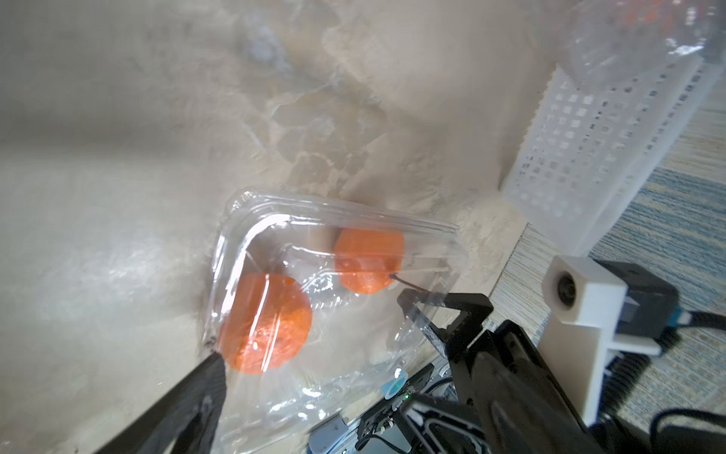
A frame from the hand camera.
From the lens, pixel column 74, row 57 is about 8.6 cm away.
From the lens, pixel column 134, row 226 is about 11.8 cm away.
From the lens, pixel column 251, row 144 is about 13.2 cm away.
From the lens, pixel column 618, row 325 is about 14.1 cm away.
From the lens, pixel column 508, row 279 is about 60.0 cm away.
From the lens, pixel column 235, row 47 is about 11.0 cm away.
